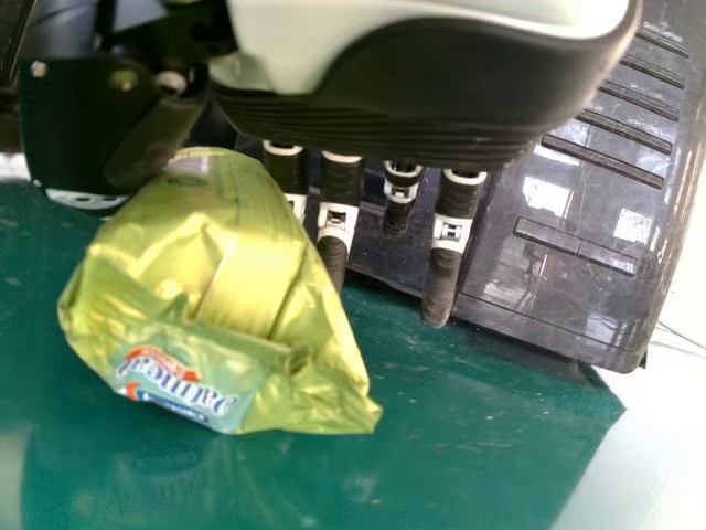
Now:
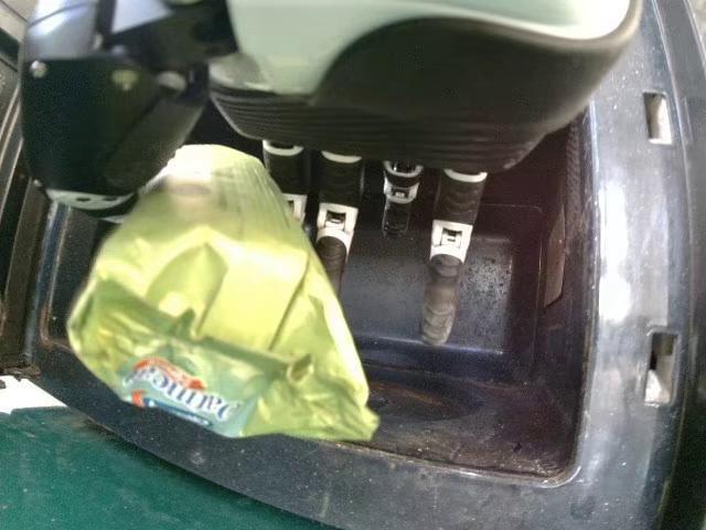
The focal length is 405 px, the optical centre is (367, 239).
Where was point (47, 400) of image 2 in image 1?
hidden
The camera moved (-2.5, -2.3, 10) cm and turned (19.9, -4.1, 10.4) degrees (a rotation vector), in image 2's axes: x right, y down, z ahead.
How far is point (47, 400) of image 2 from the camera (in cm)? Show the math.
Match in image 1: hidden, so can't triangulate
Depth by eye ≈ 21.0 cm
